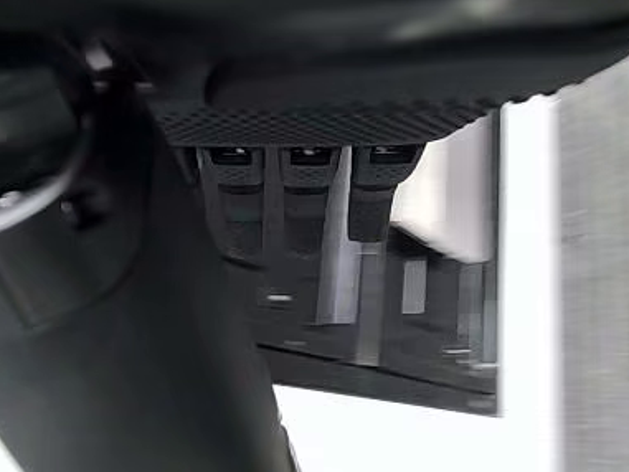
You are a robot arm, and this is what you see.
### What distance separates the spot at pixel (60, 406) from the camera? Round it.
Approx. 6 centimeters.

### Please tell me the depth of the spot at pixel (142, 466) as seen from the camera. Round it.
Approx. 6 centimeters.

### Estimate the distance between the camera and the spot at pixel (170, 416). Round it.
Approx. 6 centimeters.

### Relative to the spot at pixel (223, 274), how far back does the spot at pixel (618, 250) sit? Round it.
Approx. 56 centimeters.

